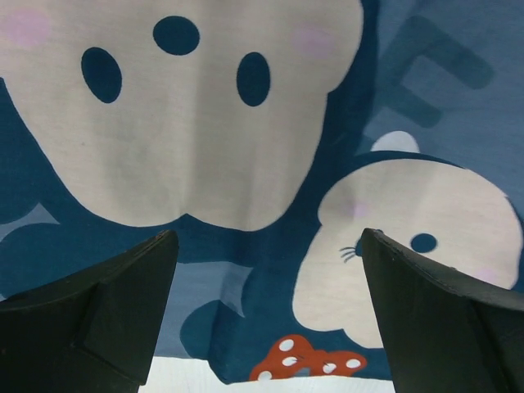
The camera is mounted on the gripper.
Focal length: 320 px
[request] Measure the sideways offset of the limp blue cartoon-print cloth placemat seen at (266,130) from the jaws.
[reply] 0.1 centimeters left
[request] How far is the limp blue cartoon-print cloth placemat in front of your fingers, counting only the gripper's forward direction?
[reply] Approximately 2.9 centimeters
